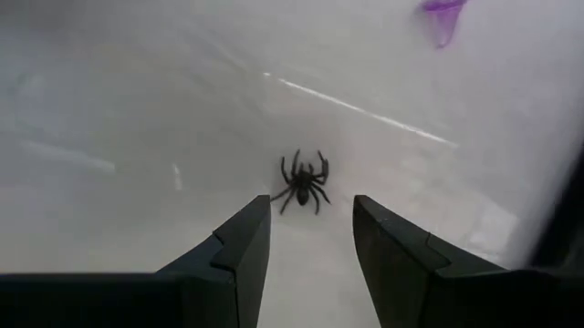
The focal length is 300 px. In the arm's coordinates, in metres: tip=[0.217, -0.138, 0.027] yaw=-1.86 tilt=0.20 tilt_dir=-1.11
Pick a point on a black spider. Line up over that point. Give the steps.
Black spider: at (302, 182)
Going straight down, the gripper lands at: (301, 185)
Error right in the picture ≈ 0.001 m
Error up in the picture ≈ 0.001 m
Picture right, in the arm's axes = (cos(yaw), sin(yaw)) = (cos(-1.86), sin(-1.86)) = (-0.285, -0.958)
Picture up, in the arm's axes = (-sin(yaw), cos(yaw)) = (0.958, -0.285)
Move = error right × picture right + error up × picture up = 0.001 × (-0.285, -0.958) + 0.001 × (0.958, -0.285) = (0.001, -0.001) m
Goal = tip + move = (0.217, -0.138) + (0.001, -0.001) = (0.218, -0.139) m
Distance to move = √(0.001² + (-0.001)²) = 0.001 m
Lined up to begin with (within 0.02 m)? 0.001 < 0.02, so yes
